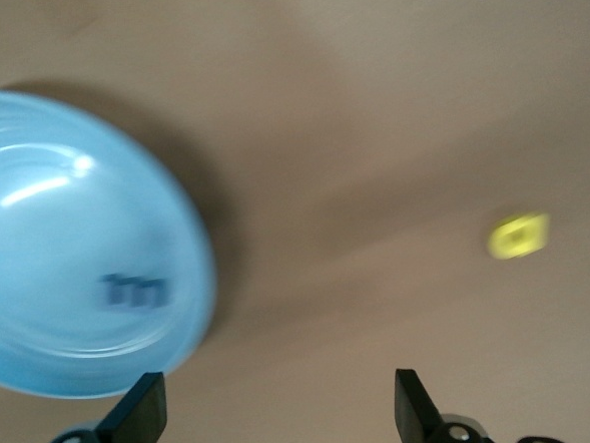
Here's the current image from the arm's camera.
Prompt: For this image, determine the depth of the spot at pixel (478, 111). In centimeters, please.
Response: 21.2 centimeters

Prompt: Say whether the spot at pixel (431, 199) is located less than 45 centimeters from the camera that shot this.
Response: yes

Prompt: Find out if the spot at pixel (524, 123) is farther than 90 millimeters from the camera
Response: yes

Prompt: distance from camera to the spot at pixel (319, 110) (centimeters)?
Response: 21.5 centimeters

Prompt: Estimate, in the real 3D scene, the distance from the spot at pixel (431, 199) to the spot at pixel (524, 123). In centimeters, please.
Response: 6.5 centimeters

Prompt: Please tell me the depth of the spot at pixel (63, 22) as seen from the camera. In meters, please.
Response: 0.204 meters

